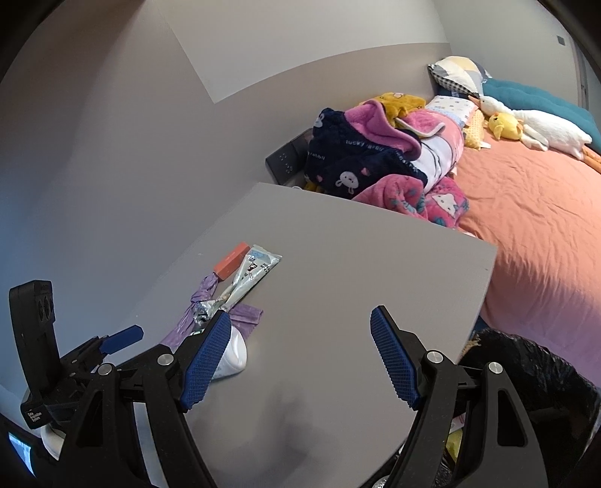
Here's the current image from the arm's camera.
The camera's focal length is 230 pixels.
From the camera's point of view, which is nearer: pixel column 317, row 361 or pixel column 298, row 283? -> pixel column 317, row 361
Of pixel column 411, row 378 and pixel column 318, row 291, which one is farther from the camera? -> pixel column 318, row 291
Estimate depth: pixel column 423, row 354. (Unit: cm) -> 7.5
